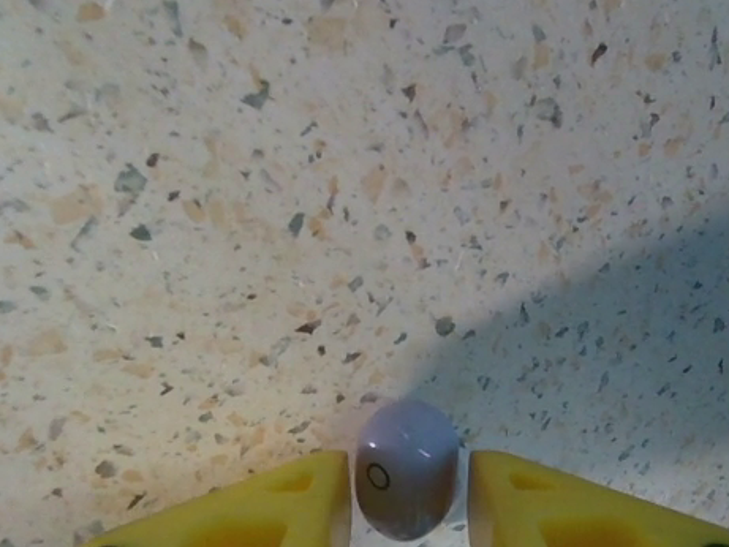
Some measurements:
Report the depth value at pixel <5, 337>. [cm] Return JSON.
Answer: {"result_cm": 7.2}
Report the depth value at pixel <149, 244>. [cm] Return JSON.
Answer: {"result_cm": 7.5}
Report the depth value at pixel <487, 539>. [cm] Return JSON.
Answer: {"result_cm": 7.6}
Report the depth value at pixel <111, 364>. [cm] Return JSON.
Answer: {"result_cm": 7.8}
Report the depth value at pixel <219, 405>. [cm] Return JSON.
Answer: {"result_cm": 8.6}
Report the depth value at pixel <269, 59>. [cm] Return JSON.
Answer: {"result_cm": 7.3}
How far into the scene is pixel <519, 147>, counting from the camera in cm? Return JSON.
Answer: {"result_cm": 9.1}
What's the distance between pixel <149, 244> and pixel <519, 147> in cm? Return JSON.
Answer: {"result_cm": 5.4}
